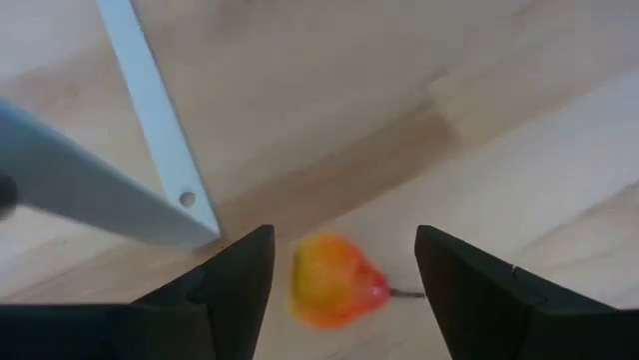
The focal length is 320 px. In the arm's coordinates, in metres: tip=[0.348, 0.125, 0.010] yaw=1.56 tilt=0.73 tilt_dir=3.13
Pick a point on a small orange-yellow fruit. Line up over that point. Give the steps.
Small orange-yellow fruit: at (332, 284)
Where the gripper would land: (350, 241)
Error right in the image: about -0.007 m
Error up in the image: about -0.014 m
Image right, in the arm's axes = (cos(yaw), sin(yaw)) = (cos(1.56), sin(1.56)) = (0.011, 1.000)
Image up, in the arm's axes = (-sin(yaw), cos(yaw)) = (-1.000, 0.011)
Move = error right * image right + error up * image up = -0.007 * (0.011, 1.000) + (-0.014) * (-1.000, 0.011) = (0.014, -0.007) m
Goal = tip + move = (0.348, 0.125) + (0.014, -0.007) = (0.362, 0.118) m
Length of the move = sqrt(0.014^2 + (-0.007)^2) = 0.016 m
Already lined up (within 0.02 m)? 0.016 < 0.02, so yes
